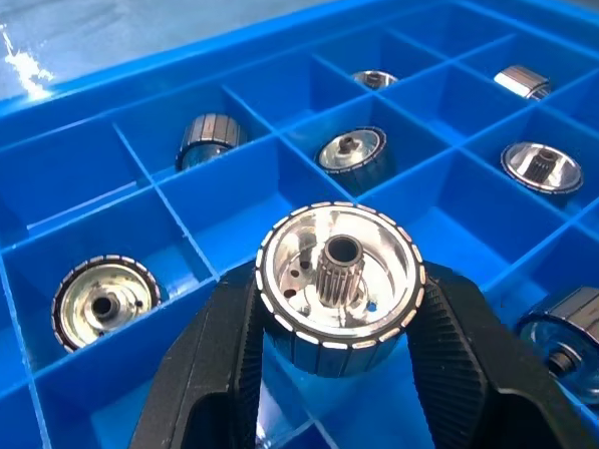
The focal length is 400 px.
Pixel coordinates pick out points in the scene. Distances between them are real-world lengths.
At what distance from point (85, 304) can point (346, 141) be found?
130 mm

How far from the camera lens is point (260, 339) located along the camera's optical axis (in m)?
0.082

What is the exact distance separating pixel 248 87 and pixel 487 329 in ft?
0.573

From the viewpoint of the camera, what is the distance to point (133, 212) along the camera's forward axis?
148 millimetres

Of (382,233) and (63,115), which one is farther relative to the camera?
(63,115)

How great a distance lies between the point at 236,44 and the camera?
189 millimetres

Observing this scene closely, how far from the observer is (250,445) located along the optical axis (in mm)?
72

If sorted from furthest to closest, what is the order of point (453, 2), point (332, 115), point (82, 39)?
point (82, 39)
point (453, 2)
point (332, 115)

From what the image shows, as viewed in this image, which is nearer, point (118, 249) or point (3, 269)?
point (3, 269)

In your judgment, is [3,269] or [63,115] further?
[63,115]

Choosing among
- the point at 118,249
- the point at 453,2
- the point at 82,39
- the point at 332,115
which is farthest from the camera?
the point at 82,39

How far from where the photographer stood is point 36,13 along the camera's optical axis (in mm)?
384

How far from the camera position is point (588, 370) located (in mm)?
122

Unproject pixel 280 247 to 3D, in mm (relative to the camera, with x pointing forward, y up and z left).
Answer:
(88, -5, 4)

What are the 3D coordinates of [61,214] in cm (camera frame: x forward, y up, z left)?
(17.8, 0.4, 10.9)

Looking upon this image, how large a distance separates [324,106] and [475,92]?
0.079 metres

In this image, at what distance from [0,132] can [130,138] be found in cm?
5.0

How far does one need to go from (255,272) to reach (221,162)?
8.7cm

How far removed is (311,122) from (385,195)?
0.173 ft

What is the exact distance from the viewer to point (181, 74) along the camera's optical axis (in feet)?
0.593

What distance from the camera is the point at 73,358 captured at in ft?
0.346

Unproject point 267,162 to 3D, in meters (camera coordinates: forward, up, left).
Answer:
(0.179, 0.028, 0.015)

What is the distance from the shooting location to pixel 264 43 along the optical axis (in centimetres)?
19.8
